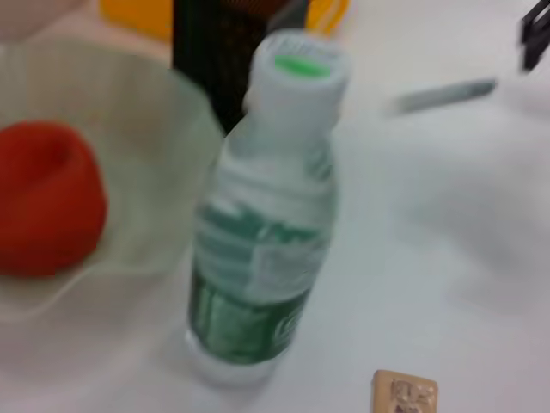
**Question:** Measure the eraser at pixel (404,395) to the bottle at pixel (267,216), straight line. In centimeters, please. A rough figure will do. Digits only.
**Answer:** 15

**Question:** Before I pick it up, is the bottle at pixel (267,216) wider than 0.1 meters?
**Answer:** no

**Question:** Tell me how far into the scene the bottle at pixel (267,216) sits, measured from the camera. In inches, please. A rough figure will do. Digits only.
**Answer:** 8

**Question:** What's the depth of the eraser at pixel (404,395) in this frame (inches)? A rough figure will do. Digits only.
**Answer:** 11

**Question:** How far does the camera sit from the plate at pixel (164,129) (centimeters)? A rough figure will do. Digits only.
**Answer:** 38

